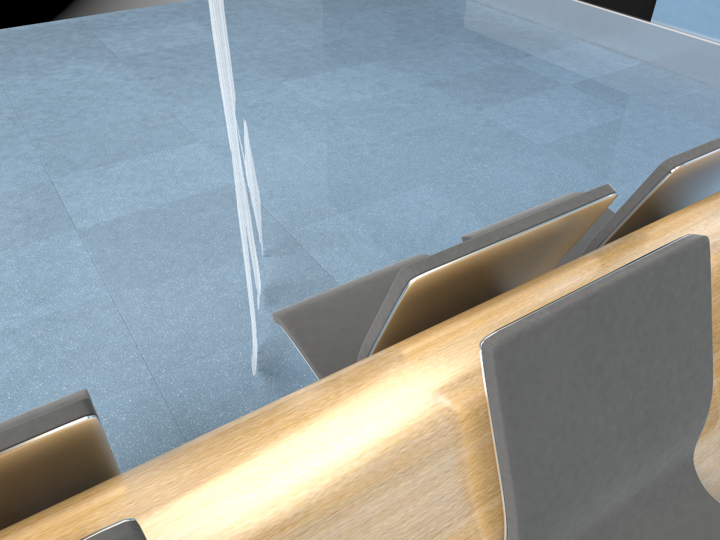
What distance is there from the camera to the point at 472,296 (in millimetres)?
1215

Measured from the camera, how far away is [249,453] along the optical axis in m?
0.82

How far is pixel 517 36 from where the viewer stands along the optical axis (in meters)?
4.63

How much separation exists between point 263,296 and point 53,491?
142 cm

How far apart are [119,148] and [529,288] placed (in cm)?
267

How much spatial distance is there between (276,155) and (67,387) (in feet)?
5.29

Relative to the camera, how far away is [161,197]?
111 inches

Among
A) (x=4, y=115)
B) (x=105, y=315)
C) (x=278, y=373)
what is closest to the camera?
(x=278, y=373)

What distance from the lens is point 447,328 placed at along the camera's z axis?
1028 millimetres

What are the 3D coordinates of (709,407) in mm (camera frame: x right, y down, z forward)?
(649, 256, 1159)

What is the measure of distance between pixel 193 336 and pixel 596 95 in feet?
9.44

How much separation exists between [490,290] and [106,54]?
3933mm

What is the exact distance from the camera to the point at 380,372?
3.09 ft

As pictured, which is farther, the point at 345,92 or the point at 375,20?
the point at 375,20

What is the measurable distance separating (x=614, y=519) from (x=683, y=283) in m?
0.45

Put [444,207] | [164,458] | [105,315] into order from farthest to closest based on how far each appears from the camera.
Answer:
[444,207]
[105,315]
[164,458]

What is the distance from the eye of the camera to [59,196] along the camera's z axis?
2822 millimetres

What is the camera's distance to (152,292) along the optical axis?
7.55ft

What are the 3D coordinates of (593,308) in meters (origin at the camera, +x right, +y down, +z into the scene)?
(0.35, 0.06, 0.93)

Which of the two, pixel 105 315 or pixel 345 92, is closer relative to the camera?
pixel 105 315

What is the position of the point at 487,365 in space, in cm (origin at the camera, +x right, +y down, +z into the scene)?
(18, 13, 86)

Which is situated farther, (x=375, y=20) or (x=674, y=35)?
(x=375, y=20)

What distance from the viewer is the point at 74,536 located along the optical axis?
2.41ft
